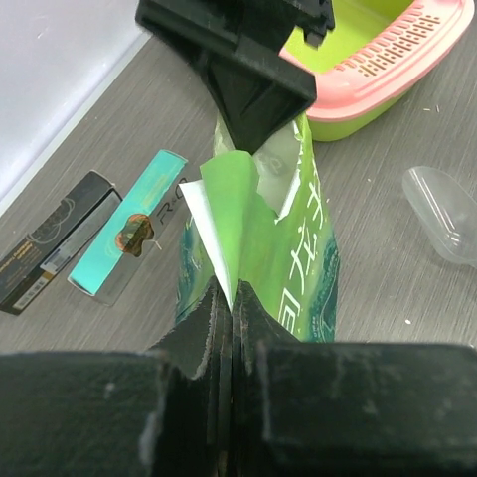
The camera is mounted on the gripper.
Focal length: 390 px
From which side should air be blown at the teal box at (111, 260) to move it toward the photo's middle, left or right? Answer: left
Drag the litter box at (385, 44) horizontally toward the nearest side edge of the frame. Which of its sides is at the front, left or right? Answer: right
